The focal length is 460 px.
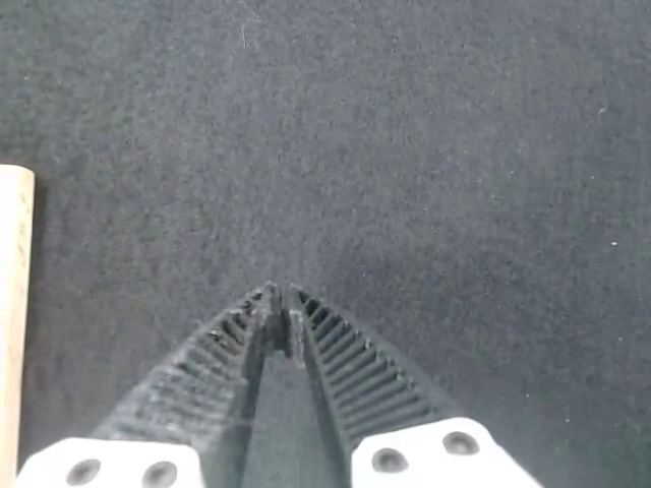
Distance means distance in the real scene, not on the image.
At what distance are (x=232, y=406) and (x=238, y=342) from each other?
0.066 feet

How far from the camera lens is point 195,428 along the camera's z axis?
0.08 m

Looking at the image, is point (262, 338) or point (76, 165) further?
point (76, 165)

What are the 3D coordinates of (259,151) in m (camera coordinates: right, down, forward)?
(-0.020, -0.029, 0.155)

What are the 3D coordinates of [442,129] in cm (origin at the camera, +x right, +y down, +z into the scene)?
(4.2, -3.6, 15.7)

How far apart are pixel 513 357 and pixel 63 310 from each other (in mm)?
146

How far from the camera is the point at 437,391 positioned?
88mm

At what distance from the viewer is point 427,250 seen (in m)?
0.15

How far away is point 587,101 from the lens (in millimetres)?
158

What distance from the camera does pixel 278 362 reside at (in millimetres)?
149

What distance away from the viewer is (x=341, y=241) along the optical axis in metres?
0.15

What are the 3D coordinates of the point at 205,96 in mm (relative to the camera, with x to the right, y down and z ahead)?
(-39, -48, 157)

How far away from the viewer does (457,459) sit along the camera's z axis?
0.242ft

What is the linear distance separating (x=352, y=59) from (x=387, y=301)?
3.27 inches

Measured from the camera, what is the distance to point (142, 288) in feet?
0.50

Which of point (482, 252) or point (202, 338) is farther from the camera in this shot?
point (482, 252)

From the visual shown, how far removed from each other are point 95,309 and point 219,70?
0.293 ft

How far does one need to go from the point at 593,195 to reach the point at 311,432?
0.12 meters

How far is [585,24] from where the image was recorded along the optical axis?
0.16 meters

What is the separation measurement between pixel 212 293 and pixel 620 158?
144mm

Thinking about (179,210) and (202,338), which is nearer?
(202,338)
